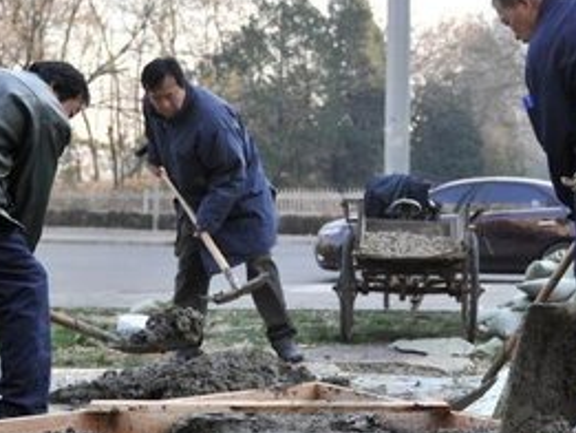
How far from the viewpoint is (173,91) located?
19.7 feet

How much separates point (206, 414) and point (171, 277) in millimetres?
11322

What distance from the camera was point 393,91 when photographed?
420 inches

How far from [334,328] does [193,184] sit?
268cm

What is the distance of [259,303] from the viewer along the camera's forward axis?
20.4 ft

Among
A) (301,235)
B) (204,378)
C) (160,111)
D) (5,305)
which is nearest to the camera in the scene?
(5,305)

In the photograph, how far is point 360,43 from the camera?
37.0m

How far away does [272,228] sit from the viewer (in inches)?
255

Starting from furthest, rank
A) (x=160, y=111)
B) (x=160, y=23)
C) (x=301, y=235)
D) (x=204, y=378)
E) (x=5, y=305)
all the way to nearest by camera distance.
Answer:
(x=160, y=23), (x=301, y=235), (x=160, y=111), (x=204, y=378), (x=5, y=305)

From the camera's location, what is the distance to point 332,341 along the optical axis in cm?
784

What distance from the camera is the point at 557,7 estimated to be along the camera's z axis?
13.8 feet

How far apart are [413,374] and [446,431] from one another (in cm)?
294

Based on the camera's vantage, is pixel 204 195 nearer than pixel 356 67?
Yes

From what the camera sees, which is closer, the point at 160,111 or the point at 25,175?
the point at 25,175

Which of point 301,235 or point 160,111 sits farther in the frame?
point 301,235

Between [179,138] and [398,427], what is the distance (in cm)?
317

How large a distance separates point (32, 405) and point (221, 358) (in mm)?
1277

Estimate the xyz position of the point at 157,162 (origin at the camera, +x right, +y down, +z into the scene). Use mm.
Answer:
(-838, -351, 7027)

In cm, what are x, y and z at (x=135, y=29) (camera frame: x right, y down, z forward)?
(-458, -565, 3284)

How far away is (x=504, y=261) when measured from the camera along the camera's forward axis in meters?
13.5

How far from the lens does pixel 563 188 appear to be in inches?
166

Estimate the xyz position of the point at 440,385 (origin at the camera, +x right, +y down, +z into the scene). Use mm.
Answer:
(798, 885, 5535)

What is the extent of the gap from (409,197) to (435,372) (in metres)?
2.80
